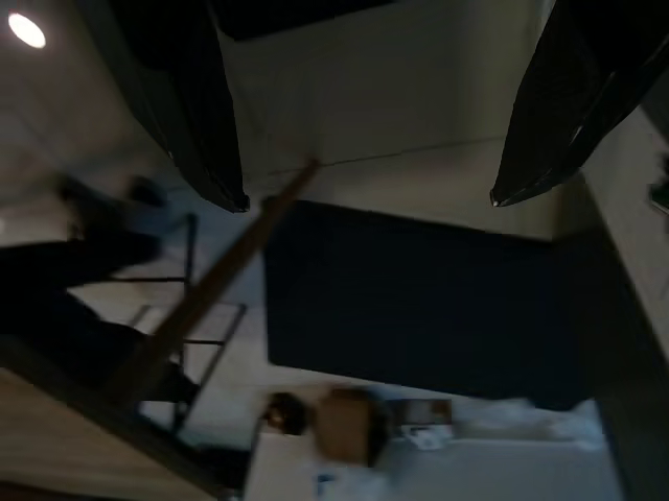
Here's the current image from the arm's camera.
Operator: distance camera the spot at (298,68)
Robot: Looks like 847 millimeters.
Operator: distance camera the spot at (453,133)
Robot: Looks like 890 millimeters.
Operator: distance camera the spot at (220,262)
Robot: Looks like 656 millimeters.
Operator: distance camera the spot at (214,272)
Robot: Looks like 633 millimeters.
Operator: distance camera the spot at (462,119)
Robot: Looks like 871 millimeters.
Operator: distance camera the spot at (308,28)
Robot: Looks like 810 millimeters.
